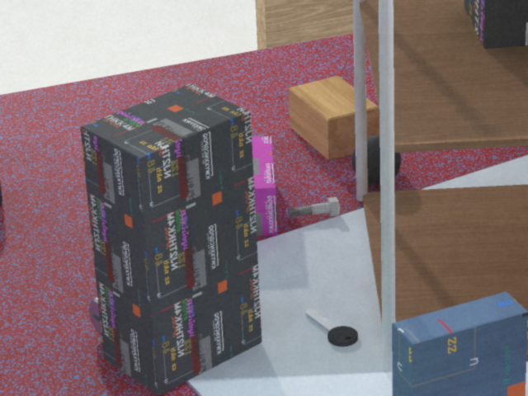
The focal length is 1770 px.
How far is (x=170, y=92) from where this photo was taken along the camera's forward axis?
3.820 ft

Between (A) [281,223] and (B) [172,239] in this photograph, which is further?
(A) [281,223]

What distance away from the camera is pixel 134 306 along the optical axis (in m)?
1.153

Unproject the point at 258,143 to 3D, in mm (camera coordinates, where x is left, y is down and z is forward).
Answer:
(4, -43, 1400)

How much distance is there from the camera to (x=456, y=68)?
120.2 cm

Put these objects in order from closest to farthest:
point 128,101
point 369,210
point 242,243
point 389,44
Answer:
point 389,44 → point 242,243 → point 369,210 → point 128,101

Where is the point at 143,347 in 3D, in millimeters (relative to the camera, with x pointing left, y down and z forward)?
(79, 98, 1164)

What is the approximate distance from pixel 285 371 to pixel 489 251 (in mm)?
207

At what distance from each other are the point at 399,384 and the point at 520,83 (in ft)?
0.716

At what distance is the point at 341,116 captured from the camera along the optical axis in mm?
1446

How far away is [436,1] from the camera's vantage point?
51.46 inches

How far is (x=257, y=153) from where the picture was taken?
4.544 ft

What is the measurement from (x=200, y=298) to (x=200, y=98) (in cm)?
13.1

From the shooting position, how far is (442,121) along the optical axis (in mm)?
1133

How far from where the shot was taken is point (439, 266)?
129.1 centimetres

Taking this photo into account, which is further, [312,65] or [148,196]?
[312,65]

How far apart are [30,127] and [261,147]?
0.248 meters
